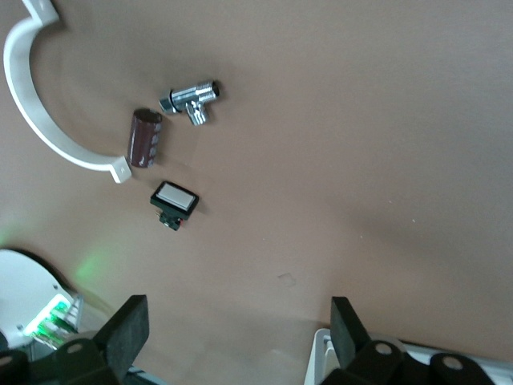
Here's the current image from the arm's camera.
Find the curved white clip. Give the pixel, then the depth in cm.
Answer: (47, 120), 36.9 cm
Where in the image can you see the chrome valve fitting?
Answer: (191, 99)
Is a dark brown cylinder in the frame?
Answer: yes
